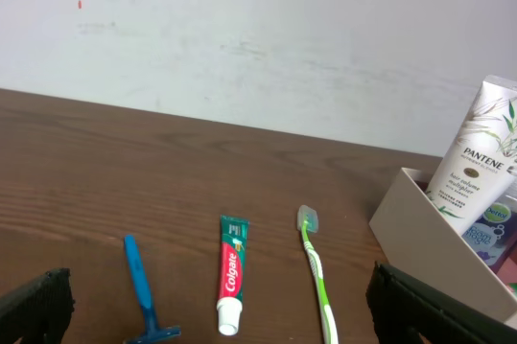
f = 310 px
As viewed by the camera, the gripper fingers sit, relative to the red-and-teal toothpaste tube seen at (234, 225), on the left.
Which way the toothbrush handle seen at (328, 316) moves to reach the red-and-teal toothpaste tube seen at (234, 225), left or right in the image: left.
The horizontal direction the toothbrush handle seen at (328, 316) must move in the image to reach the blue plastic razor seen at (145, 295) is left.
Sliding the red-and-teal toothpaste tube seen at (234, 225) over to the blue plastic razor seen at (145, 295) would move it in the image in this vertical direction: down.
